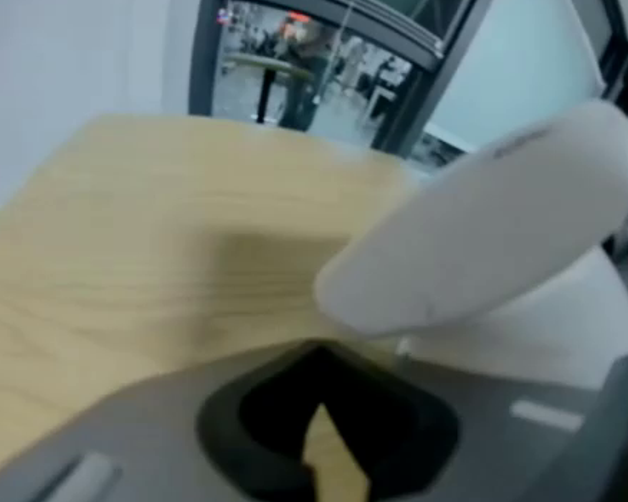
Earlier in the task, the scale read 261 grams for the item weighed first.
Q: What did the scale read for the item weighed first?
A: 261 grams
Q: For the log: distance between the point at 188,78 and the point at 270,309 in millimetres?
A: 800 millimetres
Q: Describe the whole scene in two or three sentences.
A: A light wood-grain tabletop fills much of the view, with a long, rounded pale object above it on the right and dark gripper parts along the bottom. Behind the table, a dark-framed opening or window shows a blurry, cluttered room with a round table in it.
Q: How far is the point at 331,158 from the table at 119,254 in millimetres?
A: 327 millimetres
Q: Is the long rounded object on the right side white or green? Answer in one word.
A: White
Q: Please tell me the depth of the table at 119,254 as seen from the camera. Report lengths in millimetres.
A: 146 millimetres
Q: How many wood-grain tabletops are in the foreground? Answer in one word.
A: One
